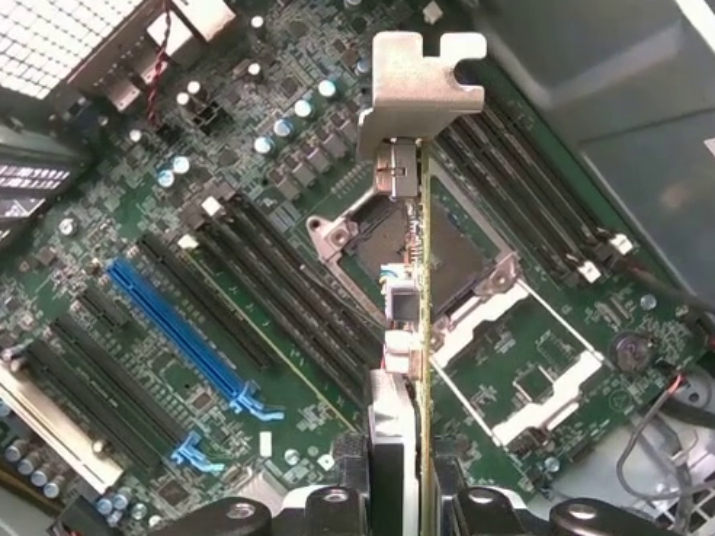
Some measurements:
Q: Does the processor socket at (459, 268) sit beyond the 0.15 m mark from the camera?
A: yes
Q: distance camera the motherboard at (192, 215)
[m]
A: ~0.271 m
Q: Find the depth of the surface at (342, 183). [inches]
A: ~11.3 in
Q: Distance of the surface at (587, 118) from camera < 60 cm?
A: yes
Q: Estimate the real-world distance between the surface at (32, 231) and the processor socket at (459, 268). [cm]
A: ~21.6 cm
